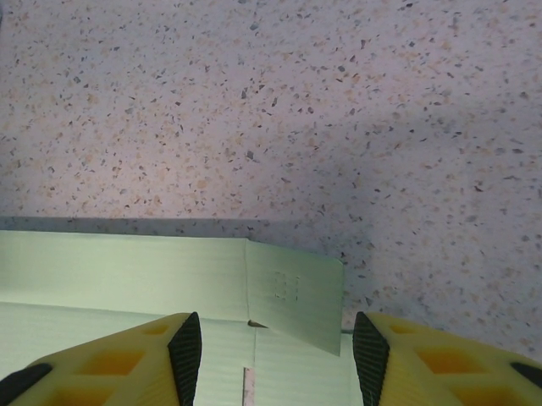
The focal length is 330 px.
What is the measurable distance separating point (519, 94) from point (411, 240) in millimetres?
77

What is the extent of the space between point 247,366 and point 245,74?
0.447 feet

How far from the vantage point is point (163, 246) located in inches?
6.22

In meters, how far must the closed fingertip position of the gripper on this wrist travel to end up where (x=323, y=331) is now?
0.044

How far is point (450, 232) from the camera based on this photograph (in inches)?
5.33

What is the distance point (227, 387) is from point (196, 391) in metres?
0.014

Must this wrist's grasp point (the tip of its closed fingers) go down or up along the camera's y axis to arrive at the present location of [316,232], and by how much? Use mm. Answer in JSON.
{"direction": "up", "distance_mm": 23}

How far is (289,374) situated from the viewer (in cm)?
13.9

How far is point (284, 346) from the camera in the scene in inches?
5.54

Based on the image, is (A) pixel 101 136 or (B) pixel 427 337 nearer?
(B) pixel 427 337

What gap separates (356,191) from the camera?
145 mm

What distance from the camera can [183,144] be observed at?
0.164 m

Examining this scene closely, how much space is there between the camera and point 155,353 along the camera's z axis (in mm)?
67

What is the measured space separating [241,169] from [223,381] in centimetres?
9.5

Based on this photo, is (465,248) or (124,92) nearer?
(465,248)

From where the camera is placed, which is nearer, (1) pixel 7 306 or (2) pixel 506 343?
(2) pixel 506 343

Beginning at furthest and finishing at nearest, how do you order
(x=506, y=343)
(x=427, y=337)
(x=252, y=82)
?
(x=252, y=82)
(x=506, y=343)
(x=427, y=337)

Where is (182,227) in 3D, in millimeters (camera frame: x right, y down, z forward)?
(-43, 10, 158)

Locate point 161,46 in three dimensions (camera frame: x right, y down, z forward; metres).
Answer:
(-0.059, -0.086, 0.176)

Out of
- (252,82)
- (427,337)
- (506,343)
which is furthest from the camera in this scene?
(252,82)

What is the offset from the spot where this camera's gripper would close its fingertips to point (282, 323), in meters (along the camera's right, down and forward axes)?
(0.003, 0.014, 0.045)

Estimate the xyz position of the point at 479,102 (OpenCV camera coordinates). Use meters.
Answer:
(0.089, -0.045, 0.141)

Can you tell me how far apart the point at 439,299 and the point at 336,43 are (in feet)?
0.405

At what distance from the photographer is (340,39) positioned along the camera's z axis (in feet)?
0.516

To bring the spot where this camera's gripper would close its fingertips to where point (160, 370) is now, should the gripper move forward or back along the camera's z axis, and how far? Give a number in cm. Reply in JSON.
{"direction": "back", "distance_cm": 2.9}

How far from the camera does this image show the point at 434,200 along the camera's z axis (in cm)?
13.9

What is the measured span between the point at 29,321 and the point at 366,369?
0.168 m
